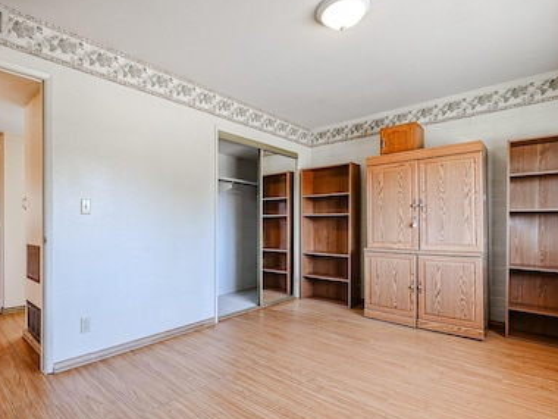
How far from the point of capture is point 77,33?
2.34 metres

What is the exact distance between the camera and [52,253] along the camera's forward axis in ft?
6.95

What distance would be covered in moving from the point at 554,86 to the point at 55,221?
4.49m

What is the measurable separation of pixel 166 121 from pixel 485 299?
347cm

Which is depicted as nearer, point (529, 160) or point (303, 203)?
point (529, 160)

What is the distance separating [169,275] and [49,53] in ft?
6.45

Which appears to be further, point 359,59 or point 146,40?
point 359,59

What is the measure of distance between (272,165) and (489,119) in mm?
2844

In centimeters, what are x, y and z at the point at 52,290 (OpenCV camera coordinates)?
(-164, 59, 209)

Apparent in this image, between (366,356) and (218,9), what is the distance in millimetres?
2768

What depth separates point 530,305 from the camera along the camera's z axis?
332 cm

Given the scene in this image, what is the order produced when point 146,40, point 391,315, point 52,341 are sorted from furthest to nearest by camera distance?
1. point 391,315
2. point 146,40
3. point 52,341

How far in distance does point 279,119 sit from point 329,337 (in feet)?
9.19

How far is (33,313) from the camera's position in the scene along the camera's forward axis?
8.55 feet

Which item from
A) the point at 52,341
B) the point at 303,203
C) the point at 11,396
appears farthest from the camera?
the point at 303,203

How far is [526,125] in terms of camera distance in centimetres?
356

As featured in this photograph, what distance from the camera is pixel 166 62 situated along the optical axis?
283 cm

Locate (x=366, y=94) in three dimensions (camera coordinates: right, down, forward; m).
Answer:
(0.90, -1.22, 3.78)

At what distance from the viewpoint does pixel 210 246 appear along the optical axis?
3386mm

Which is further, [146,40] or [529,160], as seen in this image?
[529,160]

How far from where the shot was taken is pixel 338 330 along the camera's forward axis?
10.8 feet

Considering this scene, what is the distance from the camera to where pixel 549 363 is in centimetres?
261

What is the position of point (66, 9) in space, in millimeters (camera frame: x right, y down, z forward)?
(-1425, -1310, 2096)
